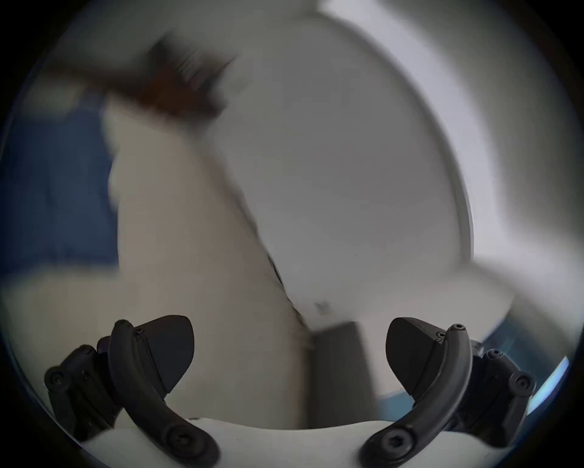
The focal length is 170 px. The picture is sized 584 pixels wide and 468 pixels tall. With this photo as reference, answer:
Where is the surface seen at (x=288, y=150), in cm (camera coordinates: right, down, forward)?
(-2.9, -64.7, 123.1)

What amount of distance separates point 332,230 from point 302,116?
94.5cm

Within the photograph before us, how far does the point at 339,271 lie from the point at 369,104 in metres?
1.454

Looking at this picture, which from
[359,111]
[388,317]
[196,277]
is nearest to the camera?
[196,277]

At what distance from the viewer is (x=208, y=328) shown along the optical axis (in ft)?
1.526

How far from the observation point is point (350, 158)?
1197 millimetres

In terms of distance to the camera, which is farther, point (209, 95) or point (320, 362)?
point (320, 362)

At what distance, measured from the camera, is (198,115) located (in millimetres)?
1206

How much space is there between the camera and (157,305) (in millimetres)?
328

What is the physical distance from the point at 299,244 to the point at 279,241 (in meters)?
0.155

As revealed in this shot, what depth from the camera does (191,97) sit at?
796 mm

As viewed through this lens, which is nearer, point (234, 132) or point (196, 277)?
point (196, 277)

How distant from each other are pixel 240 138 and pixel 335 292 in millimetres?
1540

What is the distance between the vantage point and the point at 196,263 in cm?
54.8

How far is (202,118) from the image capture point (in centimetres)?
121.8

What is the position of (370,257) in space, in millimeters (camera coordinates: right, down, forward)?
(653, 187, 1335)

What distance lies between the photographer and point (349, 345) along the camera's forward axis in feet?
3.964

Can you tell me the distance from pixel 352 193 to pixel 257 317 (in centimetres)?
107.3

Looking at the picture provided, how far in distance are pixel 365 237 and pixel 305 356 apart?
110.7 centimetres

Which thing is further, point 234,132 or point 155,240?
point 234,132

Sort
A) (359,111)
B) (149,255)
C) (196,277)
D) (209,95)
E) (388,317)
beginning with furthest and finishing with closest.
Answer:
(388,317)
(359,111)
(209,95)
(196,277)
(149,255)

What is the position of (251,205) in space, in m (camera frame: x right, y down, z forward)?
(-0.328, -0.233, 1.342)

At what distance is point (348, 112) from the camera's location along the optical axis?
1.121m
